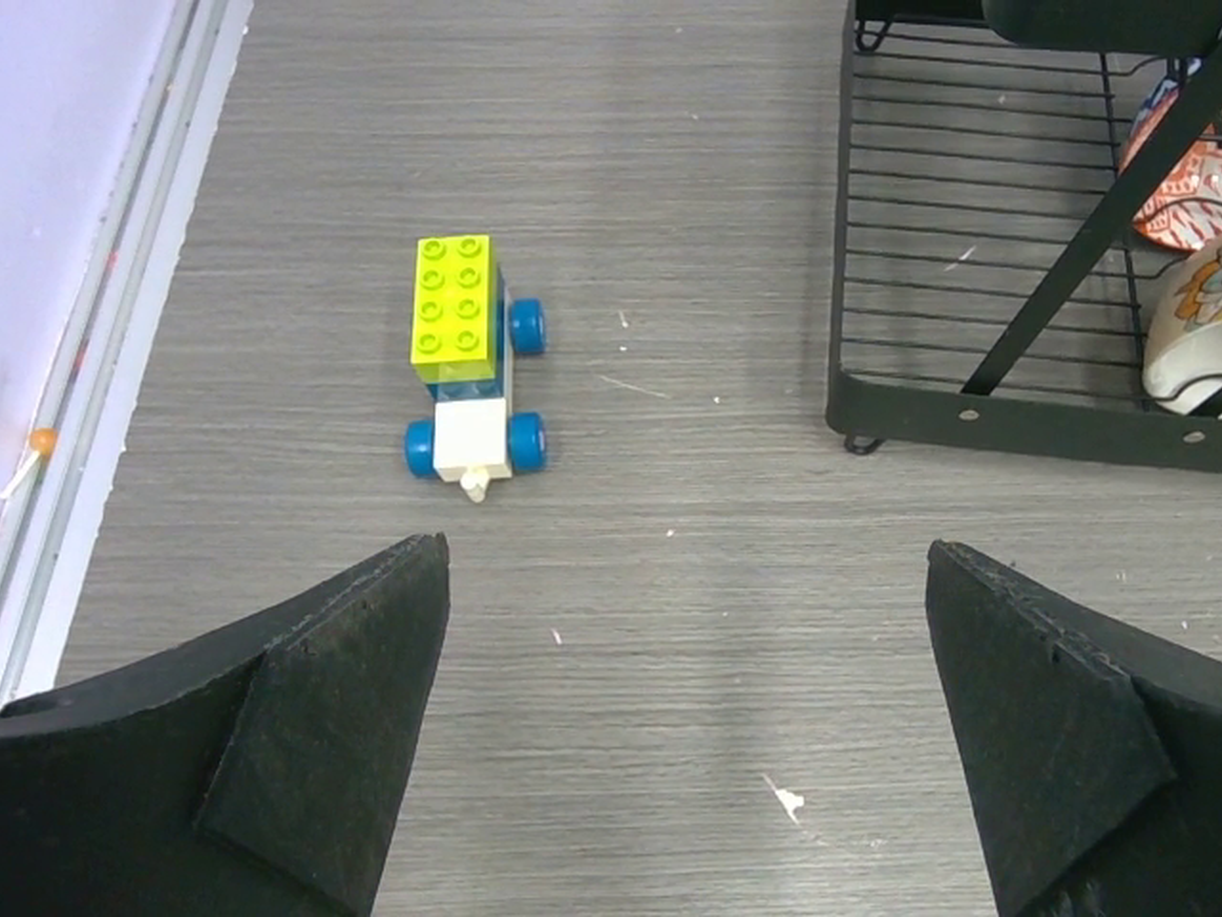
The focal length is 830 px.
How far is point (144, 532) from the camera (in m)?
0.385
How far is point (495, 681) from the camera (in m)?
0.361
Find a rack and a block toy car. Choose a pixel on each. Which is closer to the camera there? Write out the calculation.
Rack: pixel (999, 272), depth ≈ 44.2 cm
Block toy car: pixel (476, 325), depth ≈ 35.4 cm
Depths: 35.4 < 44.2
Closer to the camera: block toy car
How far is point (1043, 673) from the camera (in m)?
0.100
